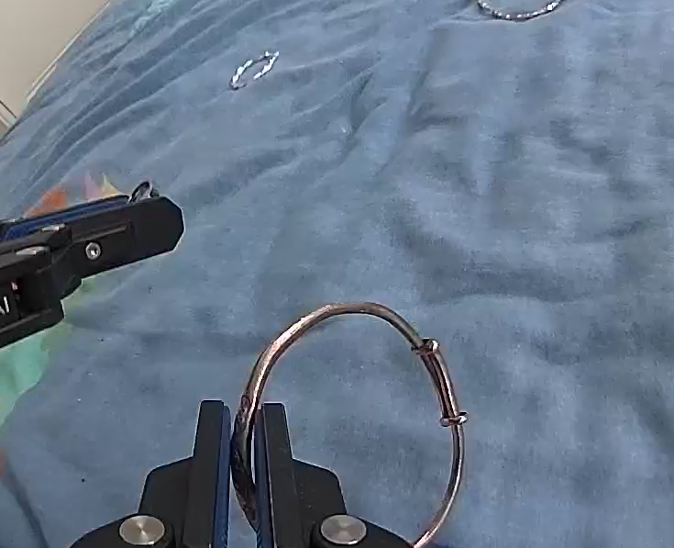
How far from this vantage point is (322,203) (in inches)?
11.02

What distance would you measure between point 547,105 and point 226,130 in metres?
0.210

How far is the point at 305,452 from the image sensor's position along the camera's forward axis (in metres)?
0.204

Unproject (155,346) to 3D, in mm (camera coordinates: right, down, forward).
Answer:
(-93, 38, 281)

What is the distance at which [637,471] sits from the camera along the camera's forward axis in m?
0.146

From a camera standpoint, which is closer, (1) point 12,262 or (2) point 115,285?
(1) point 12,262

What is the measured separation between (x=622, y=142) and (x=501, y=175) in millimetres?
56

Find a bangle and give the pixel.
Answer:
[355,371]

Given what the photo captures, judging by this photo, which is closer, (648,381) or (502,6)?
(648,381)

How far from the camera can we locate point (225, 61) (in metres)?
0.422

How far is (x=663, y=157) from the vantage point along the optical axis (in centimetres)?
19.8

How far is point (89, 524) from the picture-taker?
0.224 m

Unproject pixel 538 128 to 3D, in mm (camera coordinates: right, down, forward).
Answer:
(92, -64, 238)

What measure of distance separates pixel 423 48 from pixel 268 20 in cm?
18.0

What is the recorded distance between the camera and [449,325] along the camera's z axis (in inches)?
8.18

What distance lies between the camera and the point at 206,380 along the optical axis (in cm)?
25.1

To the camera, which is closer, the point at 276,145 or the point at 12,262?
the point at 12,262

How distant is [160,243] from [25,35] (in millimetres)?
1271
